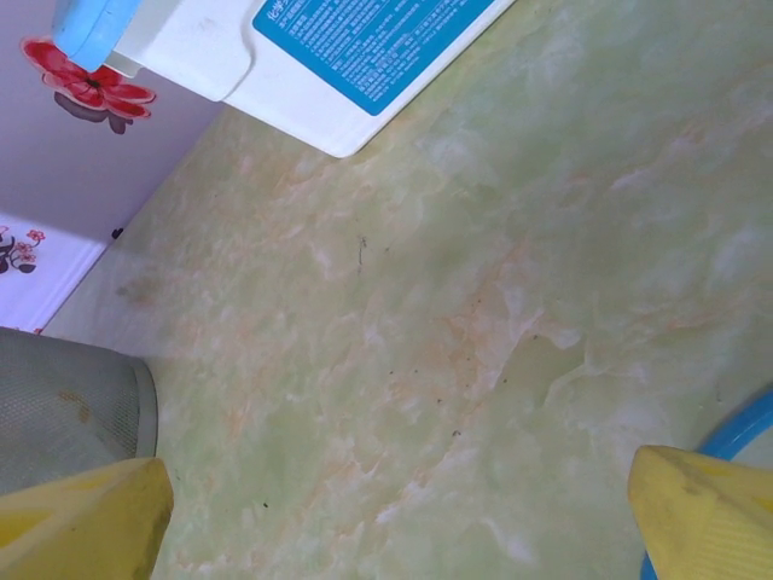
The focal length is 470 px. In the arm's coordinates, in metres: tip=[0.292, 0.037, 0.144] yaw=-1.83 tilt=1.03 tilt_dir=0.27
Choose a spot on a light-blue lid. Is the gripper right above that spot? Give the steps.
Light-blue lid: at (87, 29)
Spot straight below the gripper: (614, 476)
Offset right in the picture ~ -0.129 m
Offset up in the picture ~ 0.187 m
Picture right, in the arm's axes = (cos(yaw), sin(yaw)) = (cos(-1.83), sin(-1.83)) = (-0.256, -0.967)
Picture up, in the arm's axes = (-sin(yaw), cos(yaw)) = (0.967, -0.256)
Move = offset right * picture right + offset up * picture up = -0.129 * (-0.256, -0.967) + 0.187 * (0.967, -0.256) = (0.214, 0.077) m
New position = tip + move = (0.292, 0.037) + (0.214, 0.077) = (0.506, 0.114) m
Distance to move = sqrt(0.214**2 + 0.077**2) = 0.227 m
Lined up (within 0.02 m)? 0.227 >= 0.02, so no
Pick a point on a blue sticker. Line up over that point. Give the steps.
Blue sticker: at (368, 47)
Spot straight below the gripper: (614, 476)
Offset right in the picture ~ -0.069 m
Offset up in the picture ~ 0.232 m
Picture right, in the arm's axes = (cos(yaw), sin(yaw)) = (cos(-1.83), sin(-1.83)) = (-0.256, -0.967)
Picture up, in the arm's axes = (-sin(yaw), cos(yaw)) = (0.967, -0.256)
Move = offset right * picture right + offset up * picture up = -0.069 * (-0.256, -0.967) + 0.232 * (0.967, -0.256) = (0.242, 0.007) m
New position = tip + move = (0.292, 0.037) + (0.242, 0.007) = (0.534, 0.044) m
Distance to move = sqrt(0.242**2 + 0.007**2) = 0.242 m
Lined up before the move (within 0.02 m)? 0.242 >= 0.02, so no
